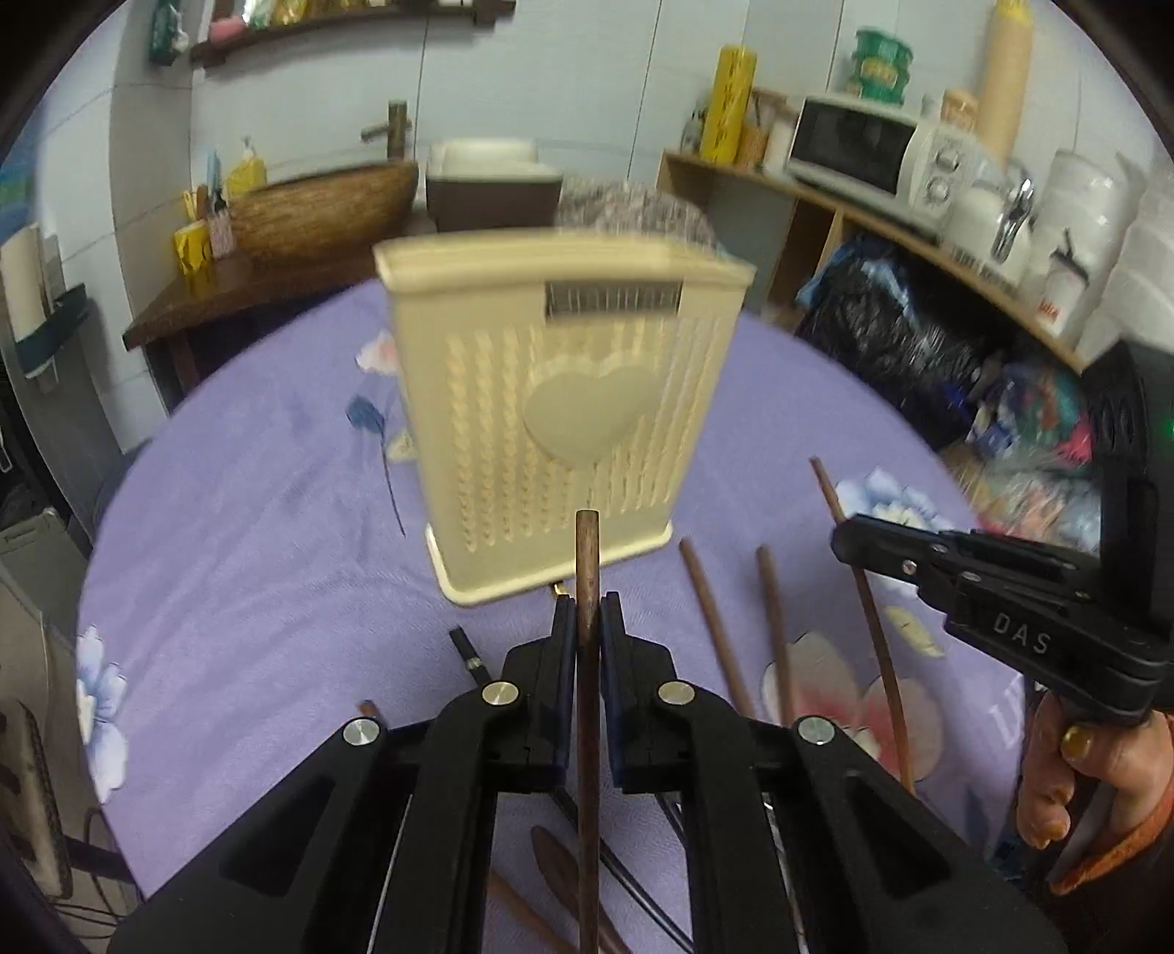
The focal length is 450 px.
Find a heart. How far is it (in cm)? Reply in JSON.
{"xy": [566, 409], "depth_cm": 16.4}
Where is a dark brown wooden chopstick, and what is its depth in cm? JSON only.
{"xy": [587, 660], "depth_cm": 11.6}
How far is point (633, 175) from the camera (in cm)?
105.4
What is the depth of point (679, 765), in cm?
6.4
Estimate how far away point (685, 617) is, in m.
0.232
